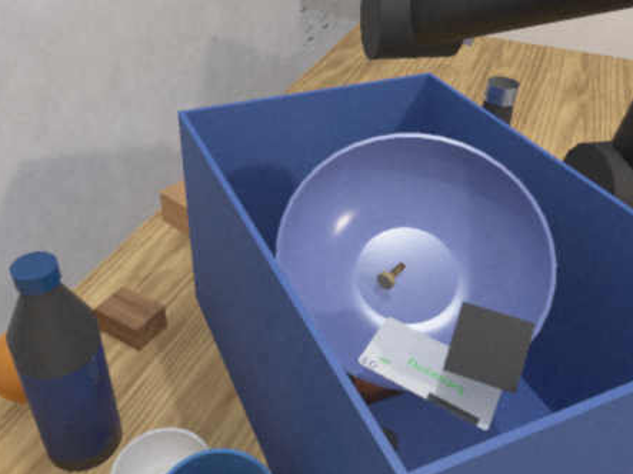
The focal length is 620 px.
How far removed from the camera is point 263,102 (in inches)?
22.08

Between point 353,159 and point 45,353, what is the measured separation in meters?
0.264

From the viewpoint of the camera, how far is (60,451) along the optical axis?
1.589 ft

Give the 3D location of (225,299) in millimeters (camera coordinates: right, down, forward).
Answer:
(-78, 53, 525)

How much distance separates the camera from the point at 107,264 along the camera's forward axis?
70.5 cm

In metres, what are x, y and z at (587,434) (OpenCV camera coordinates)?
(0.138, 0.100, 0.320)

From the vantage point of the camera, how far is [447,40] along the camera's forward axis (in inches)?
30.07

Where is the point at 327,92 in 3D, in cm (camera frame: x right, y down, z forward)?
(1.1, -13.7, 58.4)

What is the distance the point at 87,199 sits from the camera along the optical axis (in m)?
0.925

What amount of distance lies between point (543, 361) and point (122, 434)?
1.230ft

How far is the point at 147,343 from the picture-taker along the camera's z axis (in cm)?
61.2

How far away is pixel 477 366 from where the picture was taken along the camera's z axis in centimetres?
36.3

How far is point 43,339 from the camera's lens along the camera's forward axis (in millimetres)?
417

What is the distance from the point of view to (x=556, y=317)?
533mm
